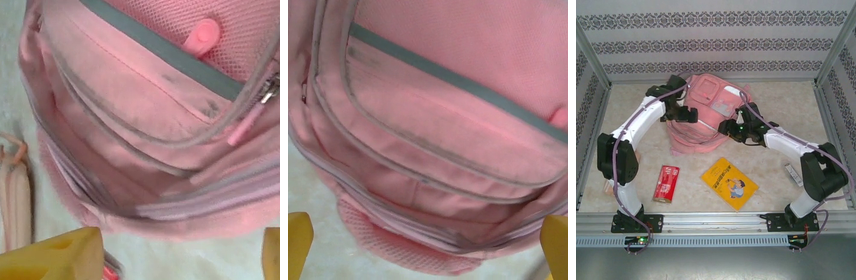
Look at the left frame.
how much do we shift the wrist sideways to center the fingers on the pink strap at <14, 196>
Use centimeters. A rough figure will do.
21 centimeters to the left to line up with the pink strap at <14, 196>.
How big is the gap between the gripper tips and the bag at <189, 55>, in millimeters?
95 millimeters.
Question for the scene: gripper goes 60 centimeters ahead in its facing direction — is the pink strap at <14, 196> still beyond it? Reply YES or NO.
NO
